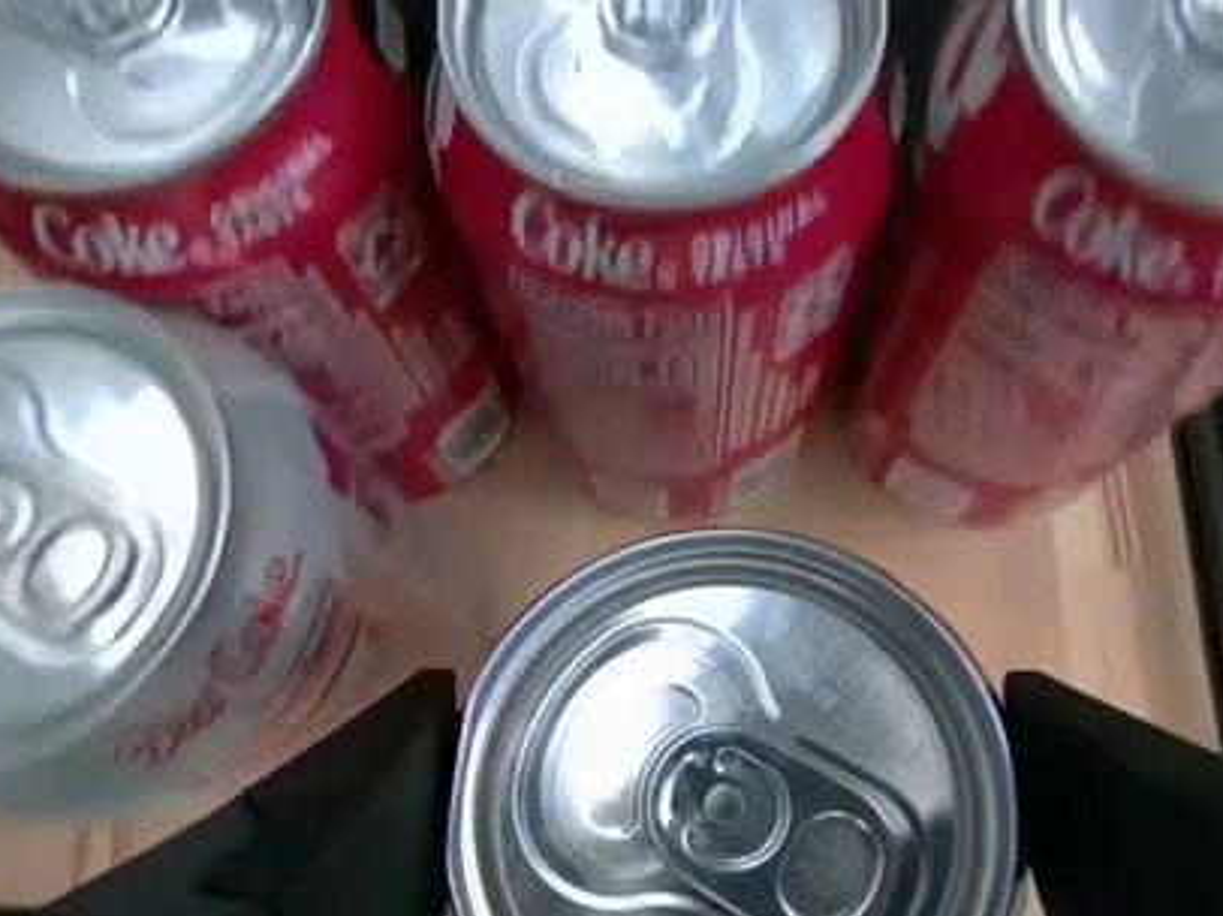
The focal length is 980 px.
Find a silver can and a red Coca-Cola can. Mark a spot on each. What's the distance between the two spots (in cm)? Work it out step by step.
Silver can: at (46, 531), depth ≈ 10.3 cm
Red Coca-Cola can: at (1182, 146), depth ≈ 11.0 cm
Gap in the image plane ≈ 13.2 cm
Depth gap = 11.0 − 10.3 = 0.7 cm
Total distance = √(gap in the image plane² + depth gap²) = √(13.2² + 0.7²) = 13.2 cm
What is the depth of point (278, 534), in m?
0.111
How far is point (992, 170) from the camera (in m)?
0.121
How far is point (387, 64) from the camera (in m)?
0.129
